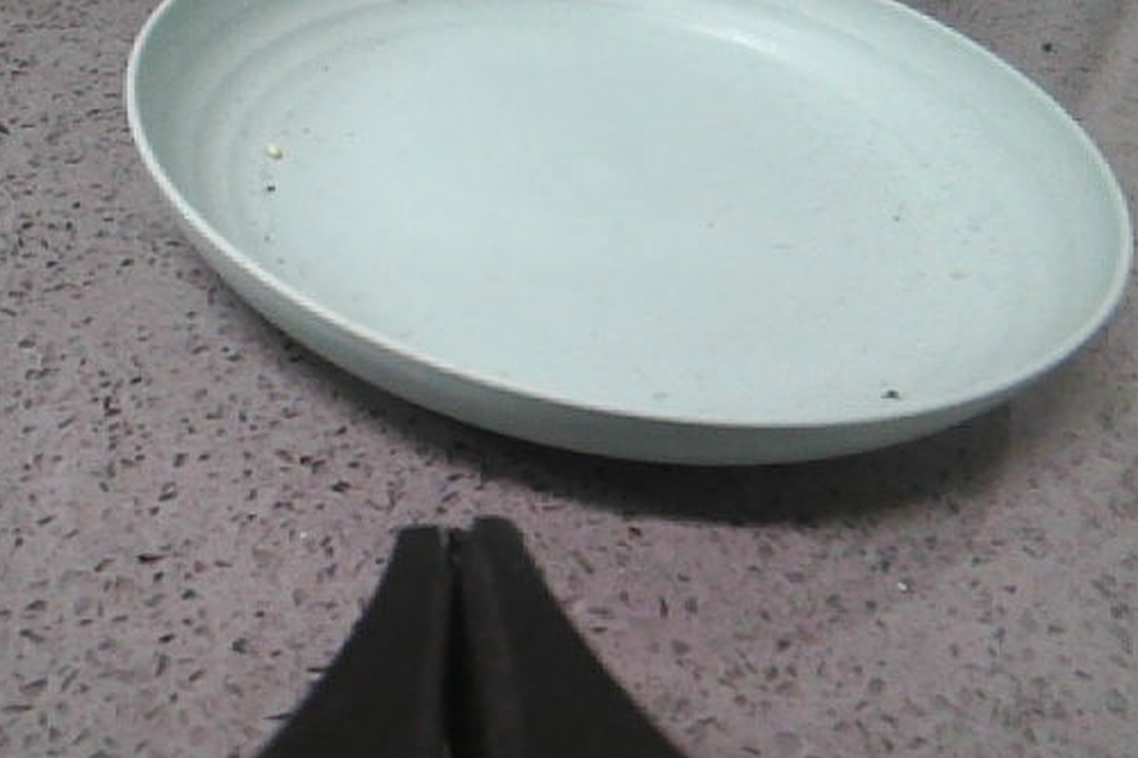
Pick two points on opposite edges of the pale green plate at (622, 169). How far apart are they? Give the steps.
Physical span: about 18.2 cm
Edge pixels: (126, 92), (1122, 291)
Apparent span = sqrt((1122 - 126)^2 + (291 - 92)^2) = 1016 px
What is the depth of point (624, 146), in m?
0.27
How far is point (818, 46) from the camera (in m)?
0.29
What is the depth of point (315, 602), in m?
0.16
